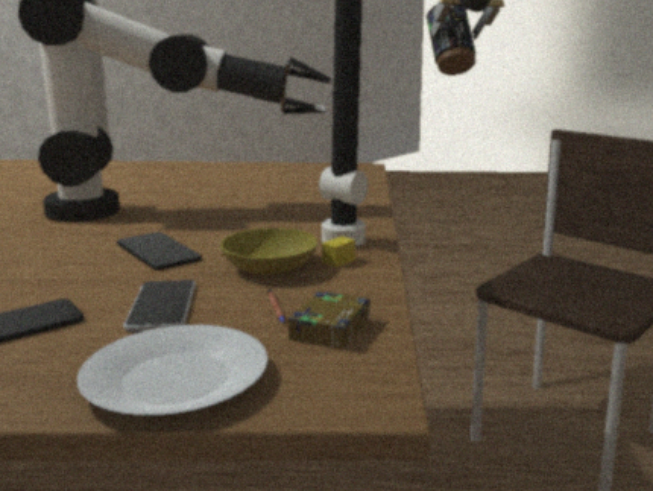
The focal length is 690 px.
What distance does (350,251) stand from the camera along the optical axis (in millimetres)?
1049

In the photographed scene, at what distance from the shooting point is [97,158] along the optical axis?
124.3 cm

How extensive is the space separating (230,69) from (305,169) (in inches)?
19.12

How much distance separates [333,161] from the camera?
1.091 m

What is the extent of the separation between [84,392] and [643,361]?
7.257 feet

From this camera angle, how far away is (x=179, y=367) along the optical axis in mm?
746

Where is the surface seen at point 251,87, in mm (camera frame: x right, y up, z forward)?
(-135, 284, 1236)

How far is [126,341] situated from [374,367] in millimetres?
270

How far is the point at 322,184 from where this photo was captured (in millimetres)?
1103

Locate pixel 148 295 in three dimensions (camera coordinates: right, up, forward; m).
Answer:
(-0.230, -0.064, 0.920)

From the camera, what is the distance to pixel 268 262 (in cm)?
96.1

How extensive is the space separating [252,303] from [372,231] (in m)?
0.350

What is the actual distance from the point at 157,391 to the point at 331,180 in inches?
19.47

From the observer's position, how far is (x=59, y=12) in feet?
3.796

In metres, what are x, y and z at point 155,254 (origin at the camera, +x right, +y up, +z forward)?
(-0.258, -0.013, 1.072)

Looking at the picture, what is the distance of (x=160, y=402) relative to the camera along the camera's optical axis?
2.238ft

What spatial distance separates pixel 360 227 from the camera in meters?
1.113
